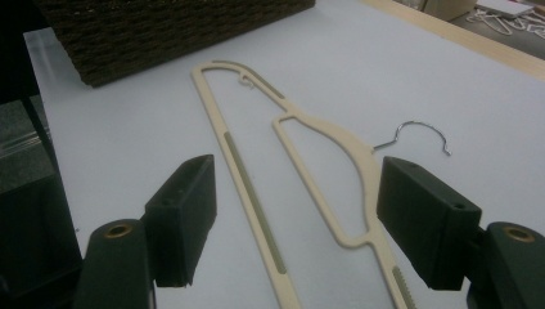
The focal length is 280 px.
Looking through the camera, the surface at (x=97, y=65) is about 12.8 inches away.
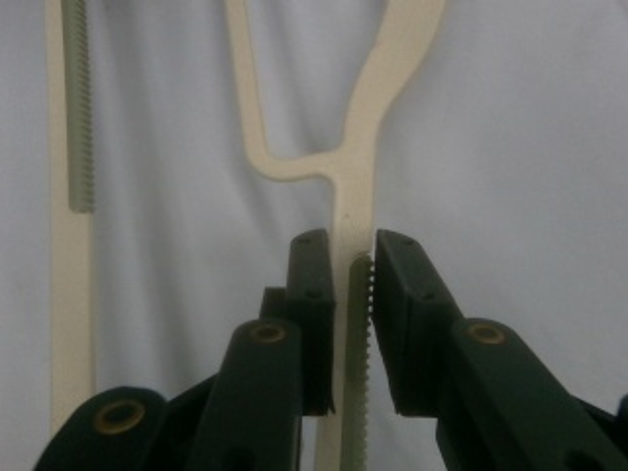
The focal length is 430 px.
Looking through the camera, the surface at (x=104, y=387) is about 5.4 inches away.
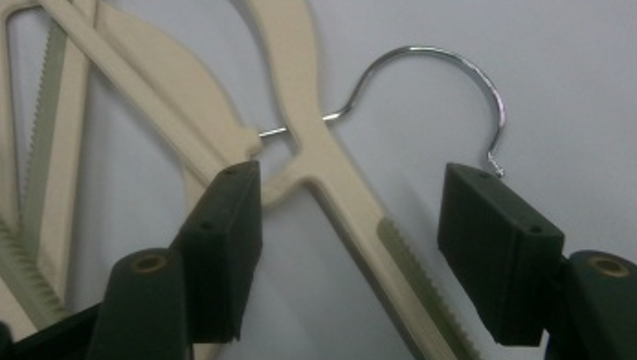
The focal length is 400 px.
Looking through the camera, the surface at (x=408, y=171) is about 4.7 inches away.
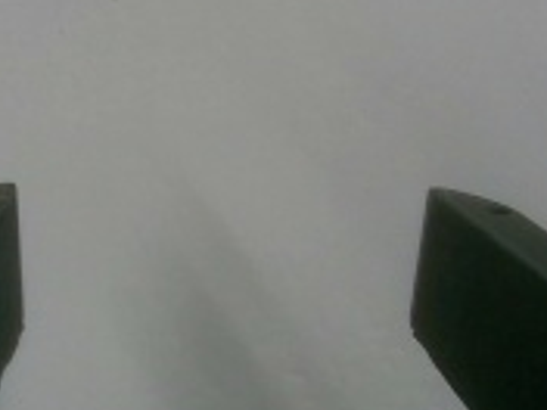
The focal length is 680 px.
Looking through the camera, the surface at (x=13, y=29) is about 7.7 inches away.
